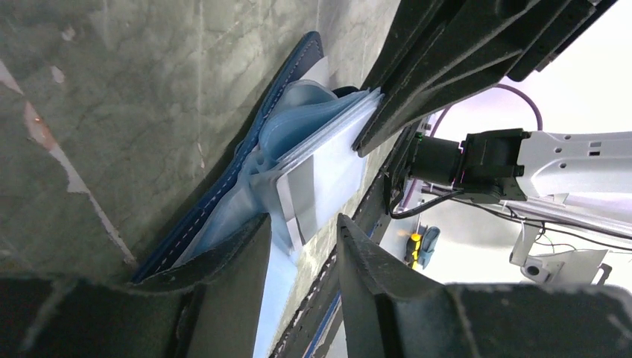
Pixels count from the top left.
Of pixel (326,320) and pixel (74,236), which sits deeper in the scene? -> pixel (326,320)
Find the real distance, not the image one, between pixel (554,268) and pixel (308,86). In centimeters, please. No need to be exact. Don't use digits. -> eighty-seven centimetres
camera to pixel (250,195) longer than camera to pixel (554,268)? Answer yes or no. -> no
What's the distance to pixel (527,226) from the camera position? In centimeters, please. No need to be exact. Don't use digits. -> seventy-five centimetres
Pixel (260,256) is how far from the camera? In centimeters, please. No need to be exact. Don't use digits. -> twelve centimetres
